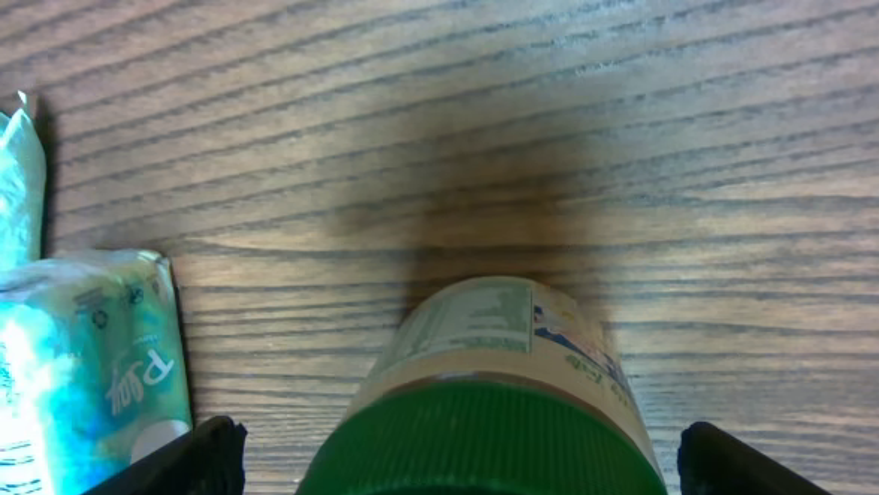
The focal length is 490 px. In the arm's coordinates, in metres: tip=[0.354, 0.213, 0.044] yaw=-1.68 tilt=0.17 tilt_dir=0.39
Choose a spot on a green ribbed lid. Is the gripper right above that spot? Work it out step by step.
Green ribbed lid: at (470, 458)
Going straight down, the gripper lands at: (488, 339)
Offset right in the picture ≈ 0.002 m
Offset up in the picture ≈ 0.018 m (measured in the arm's xy plane; from this camera angle, the point appears below the landing spot)
Picture right, in the arm's axes = (cos(yaw), sin(yaw)) = (cos(-1.68), sin(-1.68)) = (-0.109, -0.994)
Picture up, in the arm's axes = (-sin(yaw), cos(yaw)) = (0.994, -0.109)
Move = offset right × picture right + offset up × picture up = 0.002 × (-0.109, -0.994) + 0.018 × (0.994, -0.109) = (0.018, -0.004) m
Goal = tip + move = (0.354, 0.213) + (0.018, -0.004) = (0.372, 0.209) m
Distance to move = √(0.018² + (-0.004)²) = 0.018 m
Lined up (within 0.02 m)? 0.018 < 0.02, so yes
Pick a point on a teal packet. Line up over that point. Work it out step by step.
Teal packet: at (94, 394)
Going straight down, the gripper lands at: (488, 339)
Offset right in the picture ≈ -0.093 m
Offset up in the picture ≈ -0.002 m
Picture right, in the arm's axes = (cos(yaw), sin(yaw)) = (cos(-1.68), sin(-1.68)) = (-0.109, -0.994)
Picture up, in the arm's axes = (-sin(yaw), cos(yaw)) = (0.994, -0.109)
Move = offset right × picture right + offset up × picture up = -0.093 × (-0.109, -0.994) + (-0.002) × (0.994, -0.109) = (0.008, 0.093) m
Goal = tip + move = (0.354, 0.213) + (0.008, 0.093) = (0.362, 0.306) m
Distance to move = √(0.008² + 0.093²) = 0.093 m
Lined up already (within 0.02 m)? 0.093 ≥ 0.02, so no
